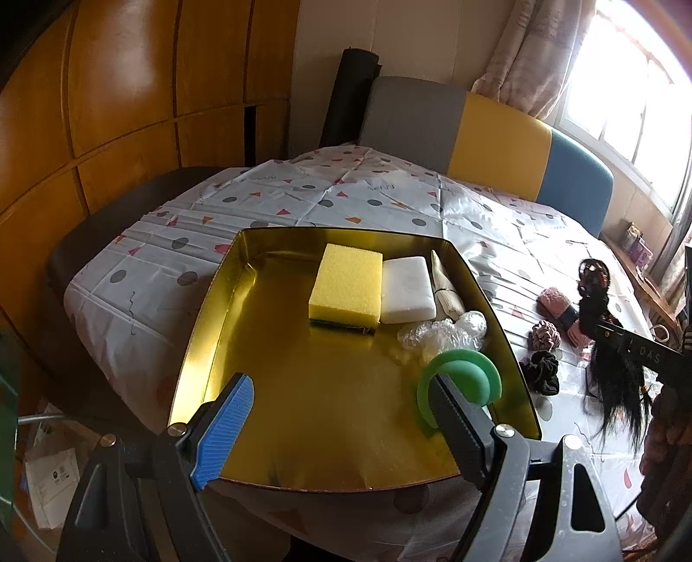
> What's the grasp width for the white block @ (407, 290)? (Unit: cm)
5 centimetres
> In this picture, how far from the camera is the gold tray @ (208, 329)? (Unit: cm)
22 centimetres
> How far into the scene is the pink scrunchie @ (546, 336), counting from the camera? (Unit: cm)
26 centimetres
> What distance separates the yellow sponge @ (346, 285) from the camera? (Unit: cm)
27 centimetres
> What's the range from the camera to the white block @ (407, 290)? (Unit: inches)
11 inches
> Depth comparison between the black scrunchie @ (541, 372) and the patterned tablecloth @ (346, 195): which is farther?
The patterned tablecloth
